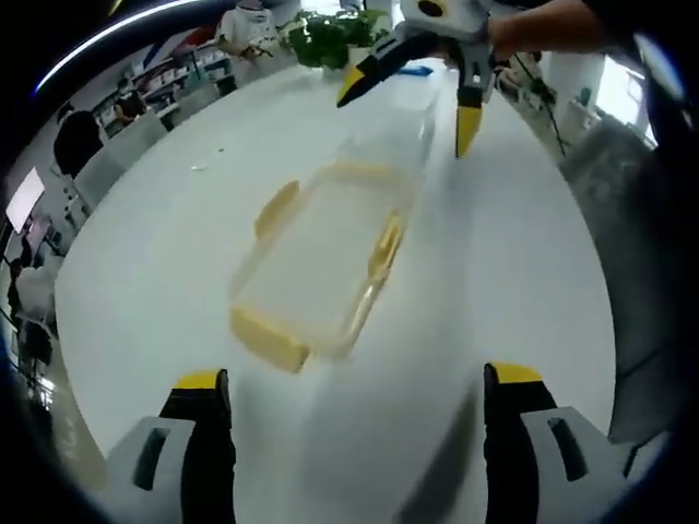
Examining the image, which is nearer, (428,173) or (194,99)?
(428,173)

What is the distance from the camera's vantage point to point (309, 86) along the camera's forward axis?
549mm

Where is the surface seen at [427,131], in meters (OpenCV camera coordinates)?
(0.110, -0.200, 0.306)

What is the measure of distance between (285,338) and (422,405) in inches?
3.90

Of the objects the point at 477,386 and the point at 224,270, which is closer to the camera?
the point at 477,386

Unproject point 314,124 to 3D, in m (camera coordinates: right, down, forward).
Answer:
(-0.072, -0.230, 0.339)

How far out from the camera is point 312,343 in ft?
0.474

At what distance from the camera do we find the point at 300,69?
902 millimetres

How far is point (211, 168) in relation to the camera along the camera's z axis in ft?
0.969

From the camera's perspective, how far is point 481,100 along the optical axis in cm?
14.7

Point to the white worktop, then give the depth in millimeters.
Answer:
[513,262], 168 millimeters

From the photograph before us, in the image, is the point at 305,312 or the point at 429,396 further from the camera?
the point at 305,312

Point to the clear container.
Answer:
(322, 262)

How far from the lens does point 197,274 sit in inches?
7.16

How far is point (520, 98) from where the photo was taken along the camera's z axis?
5.570ft

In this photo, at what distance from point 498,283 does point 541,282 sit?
0.049m

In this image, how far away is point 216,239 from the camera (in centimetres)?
20.5

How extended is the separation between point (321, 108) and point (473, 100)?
34.2cm

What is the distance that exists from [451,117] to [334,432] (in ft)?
1.585
